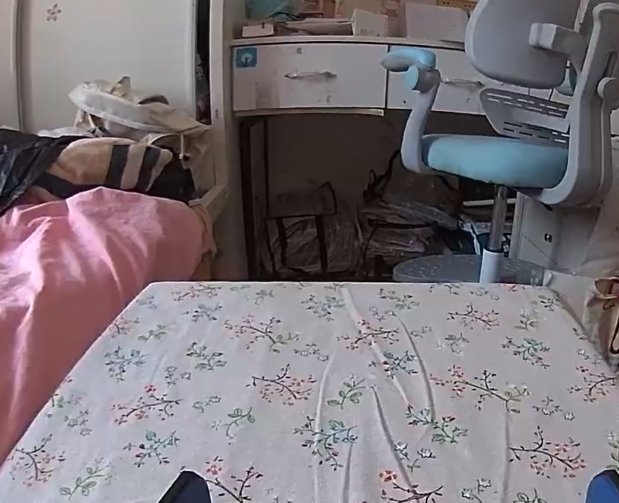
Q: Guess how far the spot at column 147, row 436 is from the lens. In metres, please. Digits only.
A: 0.318
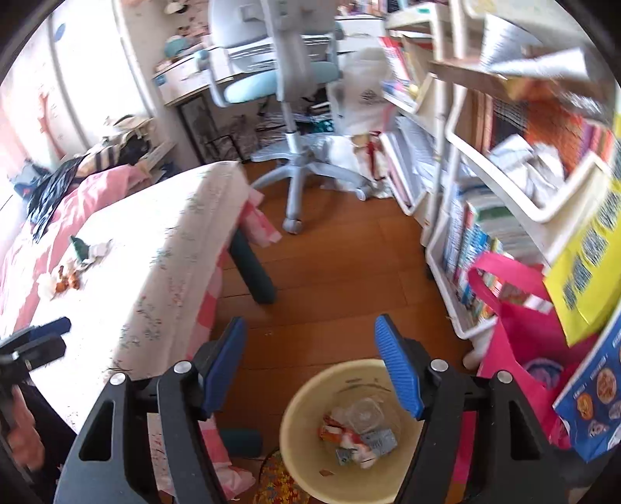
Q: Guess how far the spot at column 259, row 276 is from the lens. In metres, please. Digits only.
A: 0.631
